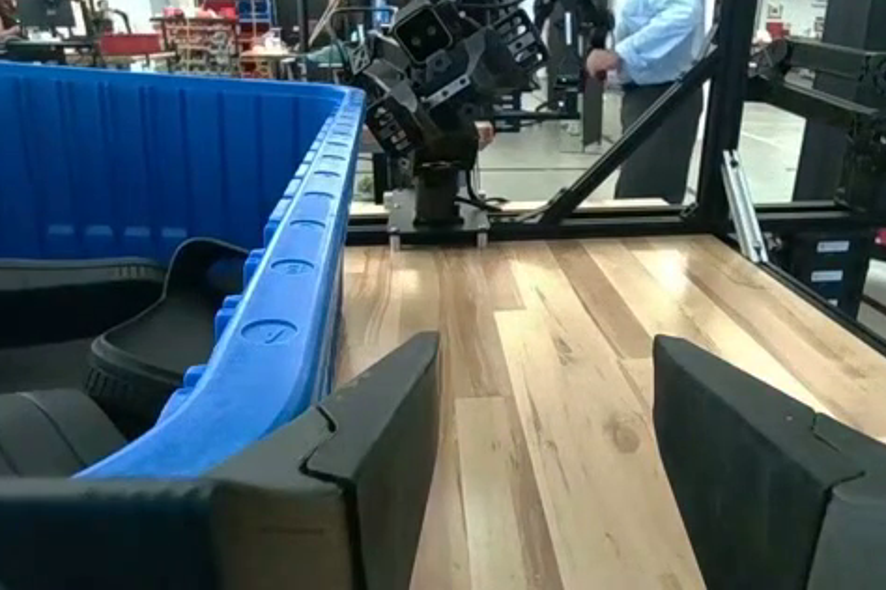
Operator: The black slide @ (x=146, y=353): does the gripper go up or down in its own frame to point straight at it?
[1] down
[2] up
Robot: [1] down
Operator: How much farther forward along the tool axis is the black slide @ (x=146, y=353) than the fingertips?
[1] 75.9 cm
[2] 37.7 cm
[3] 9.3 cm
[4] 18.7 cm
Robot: [4] 18.7 cm
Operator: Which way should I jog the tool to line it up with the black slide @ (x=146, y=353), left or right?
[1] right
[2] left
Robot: [2] left
